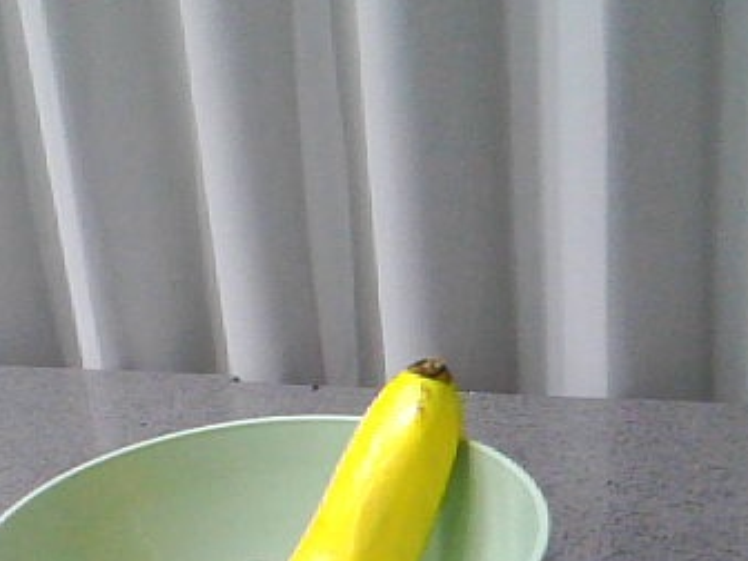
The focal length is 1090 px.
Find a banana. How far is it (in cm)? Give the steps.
Location: (375, 517)
Opposite edges: (323, 495), (424, 547)
Apparent span = √((424 - 323)² + (547 - 495)²) = 114 px
Physical span ≈ 4.2 cm
Depth = focal length × physical span / apparent span = 1090 × 4.2 / 114 = 40.2 cm
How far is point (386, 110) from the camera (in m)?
0.711
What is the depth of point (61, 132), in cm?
80.8
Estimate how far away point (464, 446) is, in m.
0.420
